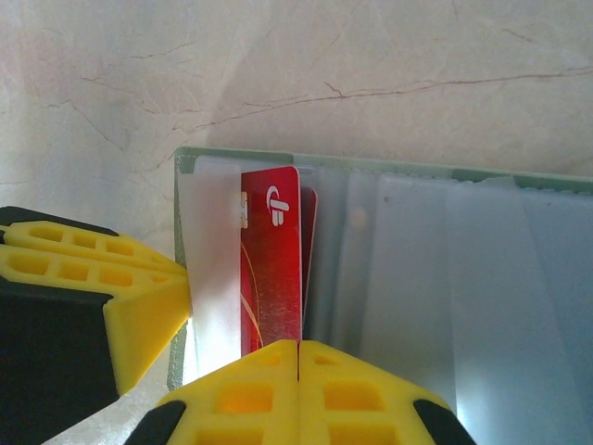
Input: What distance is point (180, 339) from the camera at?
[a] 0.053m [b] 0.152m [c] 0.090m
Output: b
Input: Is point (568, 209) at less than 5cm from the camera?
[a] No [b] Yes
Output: a
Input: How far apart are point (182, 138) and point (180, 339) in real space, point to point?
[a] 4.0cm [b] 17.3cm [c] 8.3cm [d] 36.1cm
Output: c
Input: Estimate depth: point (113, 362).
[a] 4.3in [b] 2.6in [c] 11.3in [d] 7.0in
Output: a
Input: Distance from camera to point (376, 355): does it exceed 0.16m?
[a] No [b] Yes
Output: a
